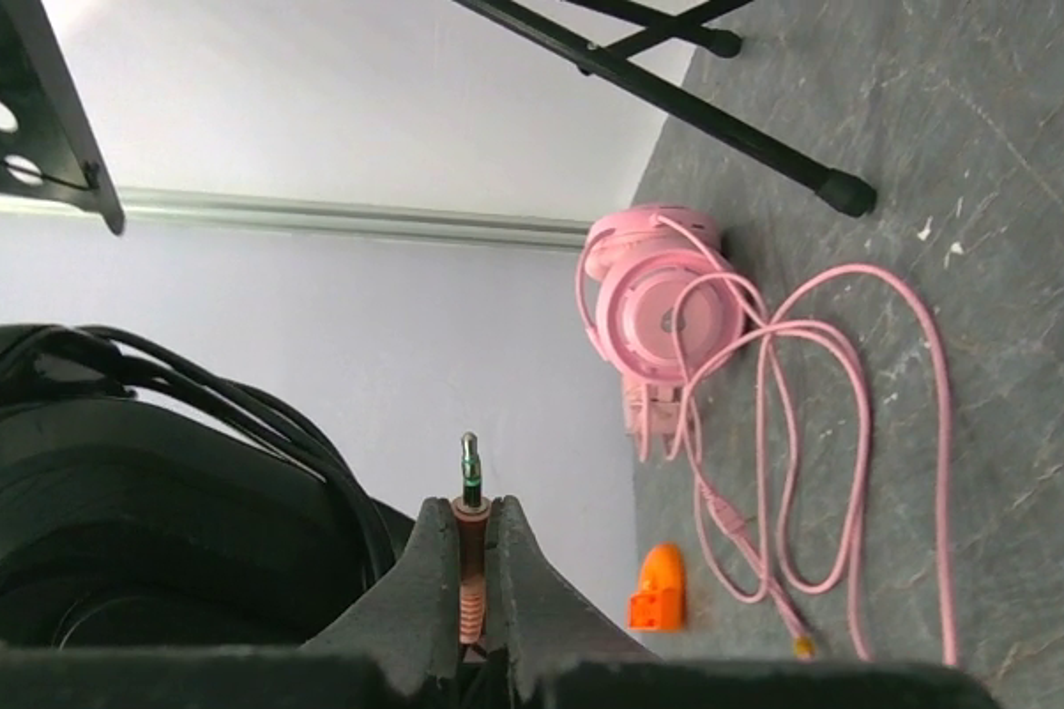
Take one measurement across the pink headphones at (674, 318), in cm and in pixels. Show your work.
Physical span ≈ 10.1 cm
Edge pixels: (595, 346), (735, 297)
Span in pixels = √((735 - 595)² + (346 - 297)²) = 148 px
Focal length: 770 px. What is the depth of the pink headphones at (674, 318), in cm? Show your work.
Depth = focal length · physical span / span in pixels = 770 · 10.1 / 148 = 52.5 cm
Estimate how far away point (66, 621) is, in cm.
14.5
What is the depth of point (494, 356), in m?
0.94
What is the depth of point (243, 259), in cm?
95.1
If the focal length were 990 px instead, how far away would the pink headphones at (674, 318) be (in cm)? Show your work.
Depth = focal length · physical span / span in pixels = 990 · 10.1 / 148 = 67.6 cm
